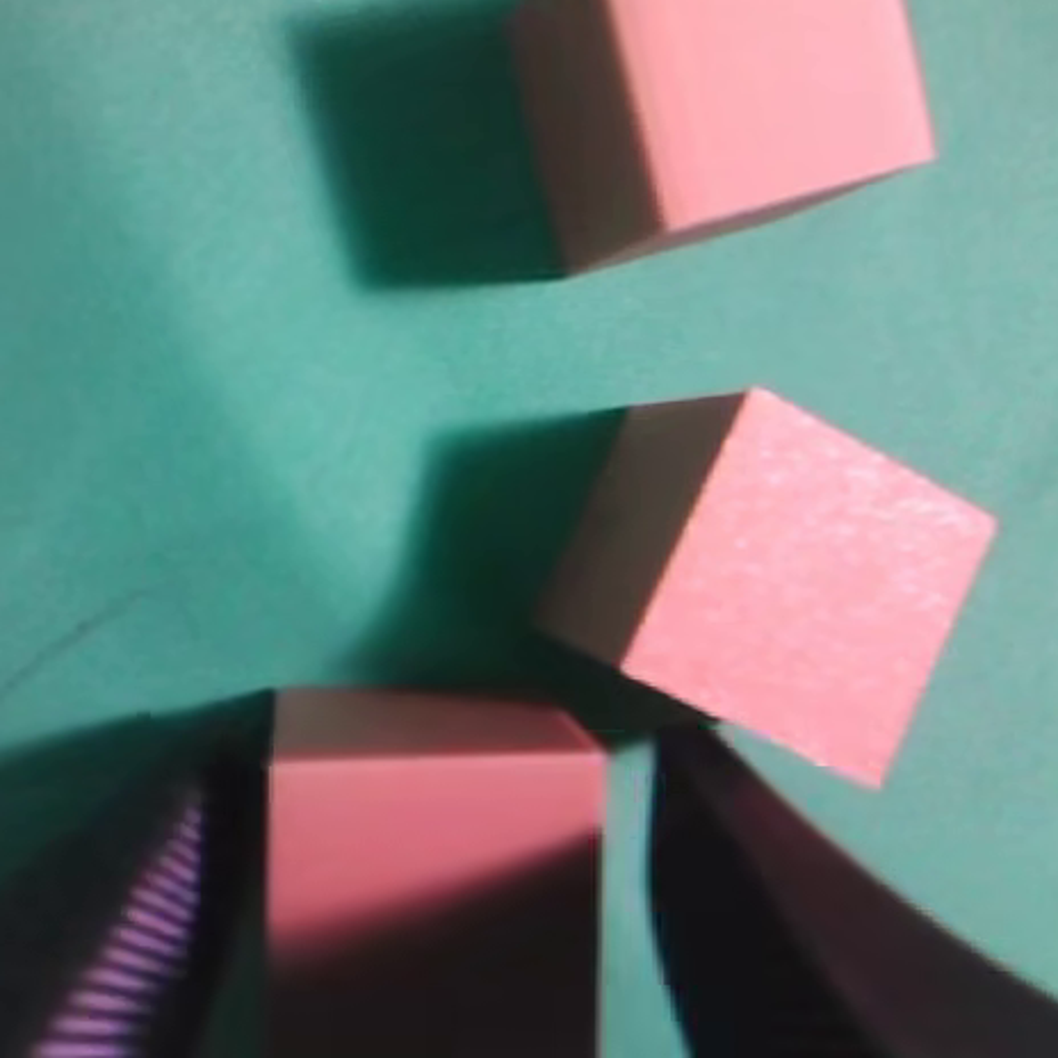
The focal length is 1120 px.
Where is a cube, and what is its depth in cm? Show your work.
Position in the image: (758, 566)
Edges: (595, 487), (940, 645)
Size in the image = √((940 − 595)² + (645 − 487)²) = 379 px
True size ≈ 4.0 cm
Distance from the camera = focal length × true size ÷ size in the image = 1120 × 4.0 ÷ 379 = 11.8 cm
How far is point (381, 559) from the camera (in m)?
0.130
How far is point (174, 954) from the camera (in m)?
0.096
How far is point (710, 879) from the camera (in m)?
0.097
